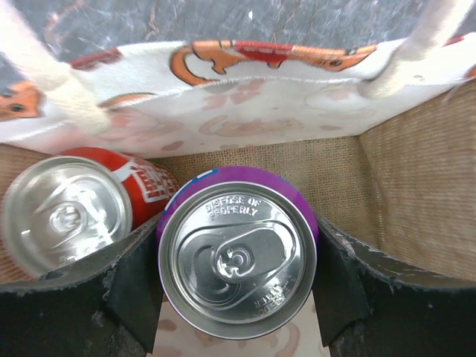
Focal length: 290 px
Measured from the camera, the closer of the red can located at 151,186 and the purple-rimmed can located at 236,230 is the purple-rimmed can.
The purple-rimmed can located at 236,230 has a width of 5.3 cm.
